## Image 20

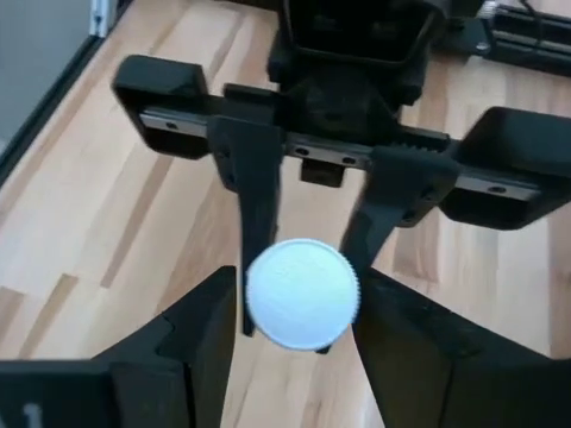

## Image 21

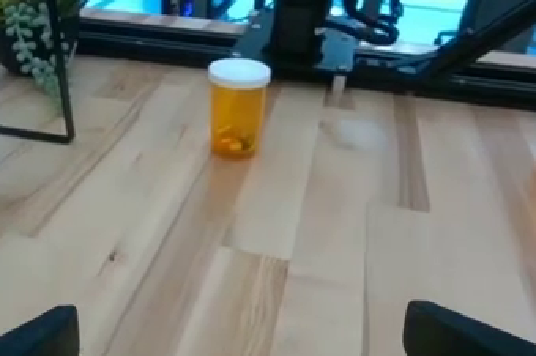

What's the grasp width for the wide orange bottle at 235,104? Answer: 0.040 metres
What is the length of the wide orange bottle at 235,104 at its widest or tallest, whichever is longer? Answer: 0.076 metres
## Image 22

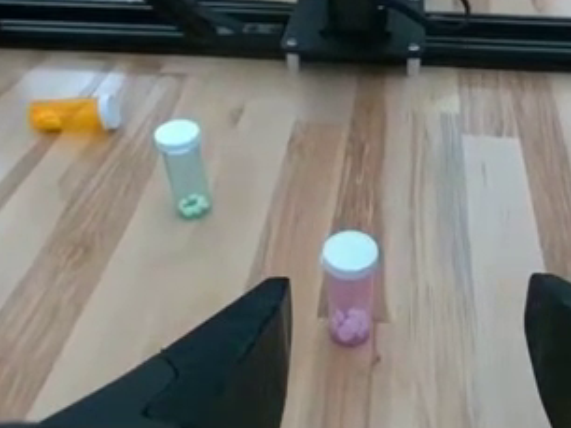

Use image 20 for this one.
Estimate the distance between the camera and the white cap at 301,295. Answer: 0.092 metres
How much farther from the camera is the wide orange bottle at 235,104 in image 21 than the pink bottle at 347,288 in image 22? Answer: 0.088 metres
